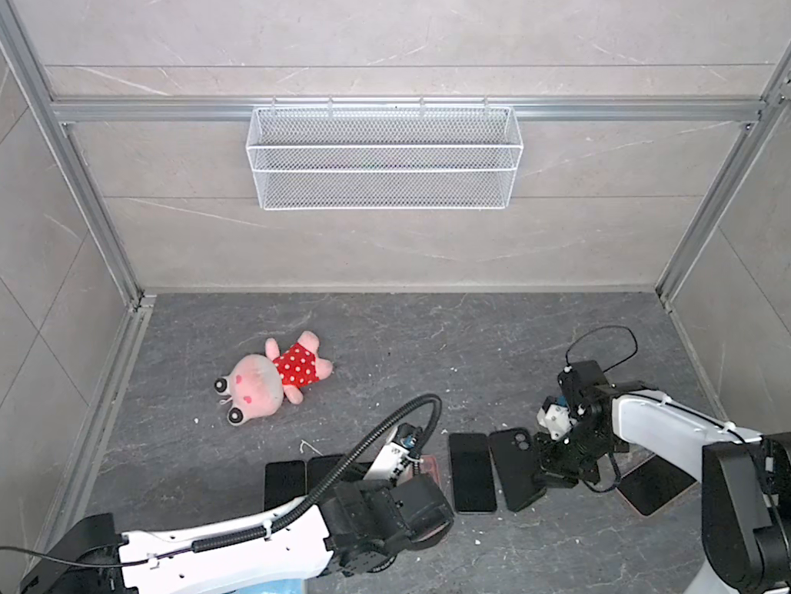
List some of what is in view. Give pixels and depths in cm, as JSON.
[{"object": "white wire basket", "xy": [400, 165], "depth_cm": 102.6}]
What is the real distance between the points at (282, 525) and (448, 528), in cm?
20.4
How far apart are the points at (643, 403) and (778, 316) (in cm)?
49.7
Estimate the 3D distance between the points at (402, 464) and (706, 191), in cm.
85.3
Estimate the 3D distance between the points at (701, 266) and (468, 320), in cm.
50.7
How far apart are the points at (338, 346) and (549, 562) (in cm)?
54.7
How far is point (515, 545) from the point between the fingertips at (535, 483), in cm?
10.9
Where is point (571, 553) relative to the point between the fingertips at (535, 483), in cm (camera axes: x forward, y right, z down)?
-5.5, 4.1, 9.5
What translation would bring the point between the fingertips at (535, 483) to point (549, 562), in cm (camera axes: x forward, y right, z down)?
-6.4, 0.3, 10.6
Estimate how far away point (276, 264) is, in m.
1.204
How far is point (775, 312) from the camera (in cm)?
96.9
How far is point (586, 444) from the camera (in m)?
0.787
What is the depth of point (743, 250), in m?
1.052
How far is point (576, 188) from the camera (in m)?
1.077
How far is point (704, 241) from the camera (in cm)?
113.9
